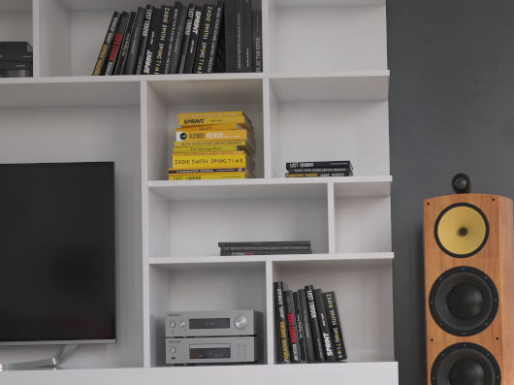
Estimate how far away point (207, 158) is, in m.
2.98
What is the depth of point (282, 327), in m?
2.89
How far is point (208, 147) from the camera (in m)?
2.97
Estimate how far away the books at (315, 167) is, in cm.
293.4
